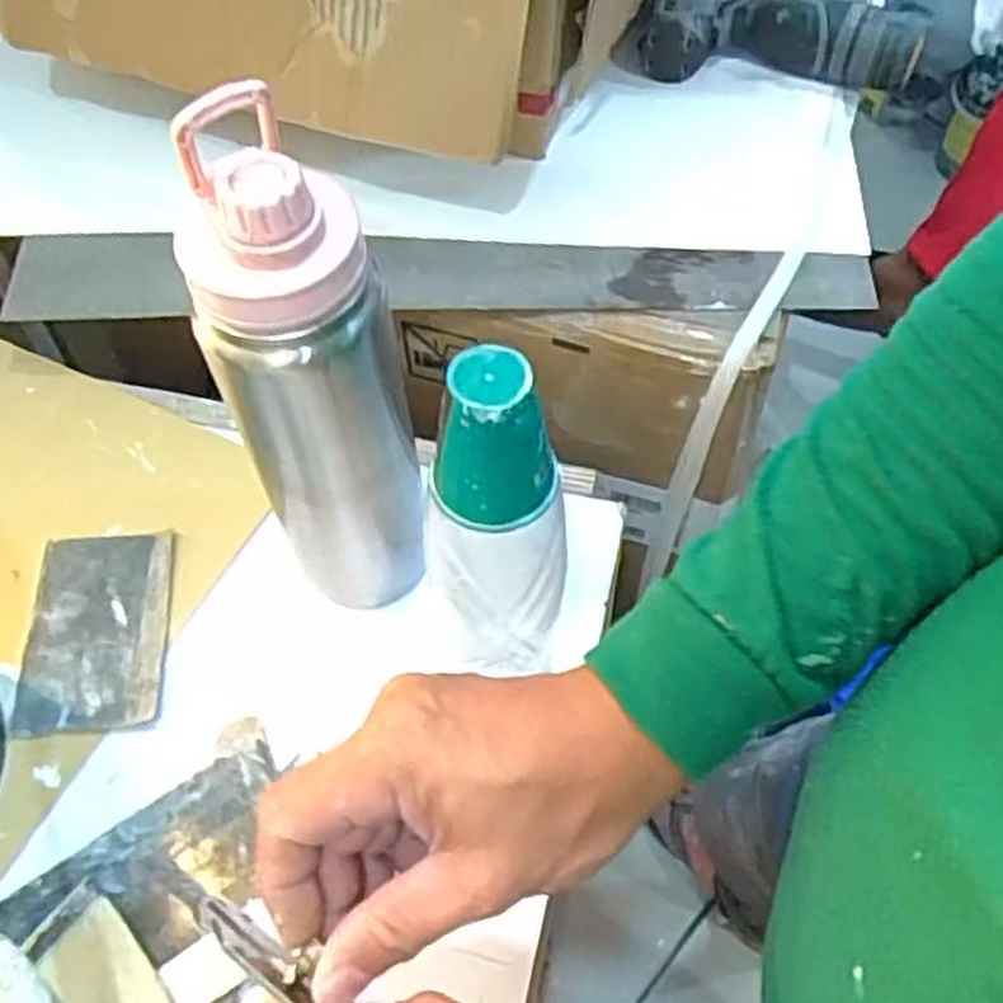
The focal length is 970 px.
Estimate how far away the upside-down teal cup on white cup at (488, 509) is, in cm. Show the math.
Edge pixels: (498, 345), (496, 673)
Physical size ≈ 14.4 cm
Size in the image = sqrt((498 - 496)^2 + (673 - 345)^2) = 328 px
Distance = focal length * physical size / size in the image = 970 * 14.4 / 328 = 42.6 cm
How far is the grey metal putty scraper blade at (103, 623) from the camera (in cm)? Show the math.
Edge pixels: (109, 535), (82, 734)
Physical size ≈ 11.1 cm
Size in the image = sqrt((109 - 82)^2 + (734 - 535)^2) = 201 px
Distance = focal length * physical size / size in the image = 970 * 11.1 / 201 = 53.6 cm
